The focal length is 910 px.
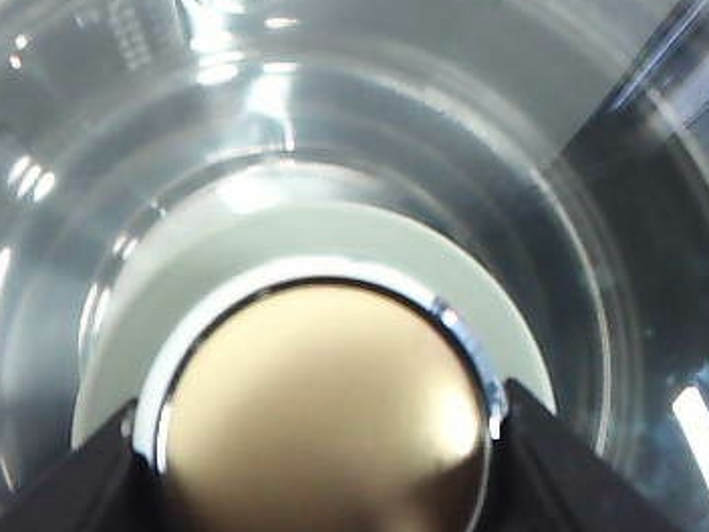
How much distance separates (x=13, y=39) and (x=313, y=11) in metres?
0.061

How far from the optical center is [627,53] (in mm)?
187

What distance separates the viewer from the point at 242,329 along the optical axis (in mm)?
104

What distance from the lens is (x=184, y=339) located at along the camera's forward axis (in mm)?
104

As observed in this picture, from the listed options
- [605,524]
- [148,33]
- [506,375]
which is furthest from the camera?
[148,33]

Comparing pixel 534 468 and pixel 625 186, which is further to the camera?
pixel 625 186

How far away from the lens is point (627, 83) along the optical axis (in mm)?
190

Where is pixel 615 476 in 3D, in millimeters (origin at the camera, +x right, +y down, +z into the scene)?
(26, 21, 94)

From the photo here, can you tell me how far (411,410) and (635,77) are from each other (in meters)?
0.114

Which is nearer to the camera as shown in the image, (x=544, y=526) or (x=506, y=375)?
(x=544, y=526)

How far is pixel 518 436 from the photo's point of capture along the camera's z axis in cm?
10.2

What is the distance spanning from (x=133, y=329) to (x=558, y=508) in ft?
0.199

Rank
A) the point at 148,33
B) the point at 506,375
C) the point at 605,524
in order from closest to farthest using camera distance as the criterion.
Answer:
1. the point at 605,524
2. the point at 506,375
3. the point at 148,33

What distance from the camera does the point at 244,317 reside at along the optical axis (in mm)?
105

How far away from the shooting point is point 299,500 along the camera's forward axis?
102 millimetres

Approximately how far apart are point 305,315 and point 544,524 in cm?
3.3

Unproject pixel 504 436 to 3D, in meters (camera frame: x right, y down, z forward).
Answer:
(0.017, 0.019, 0.106)

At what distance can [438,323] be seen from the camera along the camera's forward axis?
4.14 inches

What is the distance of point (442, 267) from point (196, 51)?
0.096m

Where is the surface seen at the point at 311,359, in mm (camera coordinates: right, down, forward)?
(-5, 11, 104)

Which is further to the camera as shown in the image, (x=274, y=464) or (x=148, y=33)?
(x=148, y=33)

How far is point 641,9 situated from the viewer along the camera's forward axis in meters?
0.181
